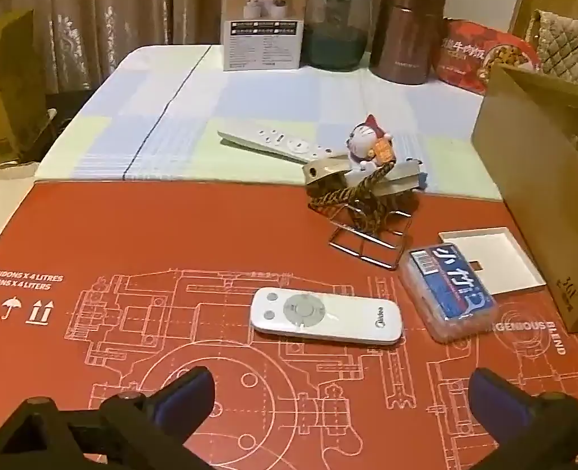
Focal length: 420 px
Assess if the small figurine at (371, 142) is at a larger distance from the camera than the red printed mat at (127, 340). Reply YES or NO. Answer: YES
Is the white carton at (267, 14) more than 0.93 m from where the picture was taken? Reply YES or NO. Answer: NO
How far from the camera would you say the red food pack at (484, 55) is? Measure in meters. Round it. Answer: Approximately 0.67 m
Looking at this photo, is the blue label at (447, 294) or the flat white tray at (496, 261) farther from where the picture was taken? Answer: The flat white tray
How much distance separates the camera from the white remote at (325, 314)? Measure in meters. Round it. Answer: Approximately 0.32 m
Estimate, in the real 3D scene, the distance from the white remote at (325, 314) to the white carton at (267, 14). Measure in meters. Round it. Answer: Approximately 0.52 m
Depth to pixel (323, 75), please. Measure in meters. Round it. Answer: Approximately 0.69 m
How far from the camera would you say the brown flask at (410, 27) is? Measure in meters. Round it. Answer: Approximately 0.63 m
